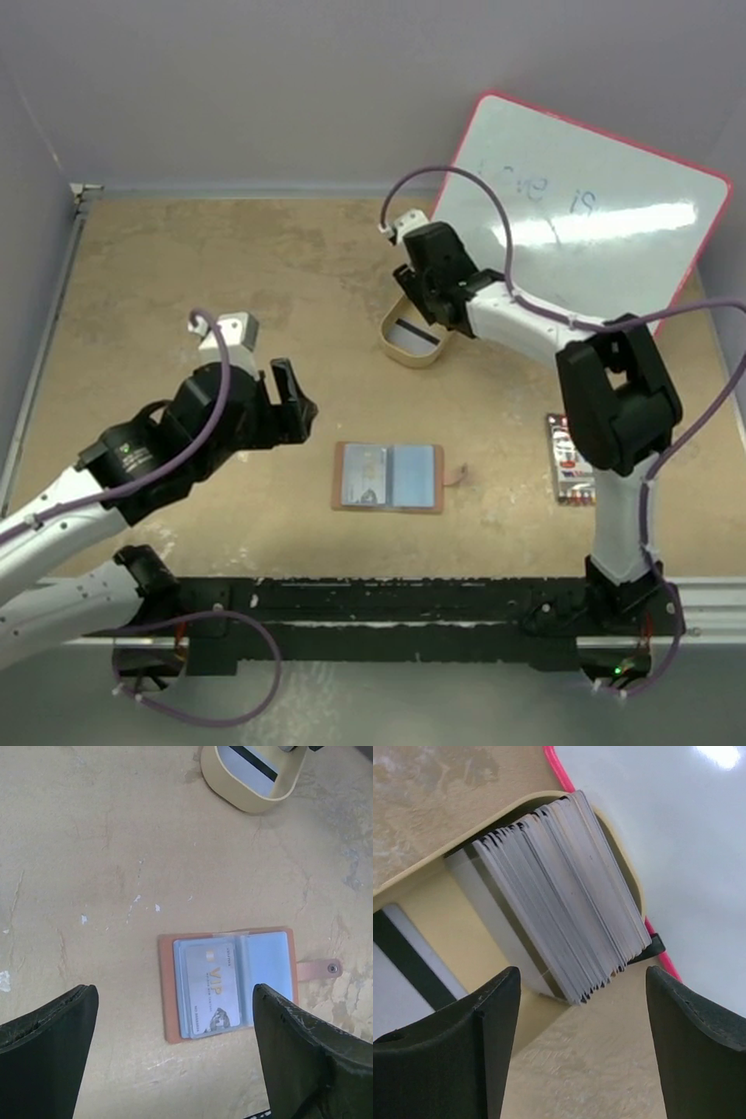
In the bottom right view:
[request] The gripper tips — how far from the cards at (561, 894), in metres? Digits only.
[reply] 0.036
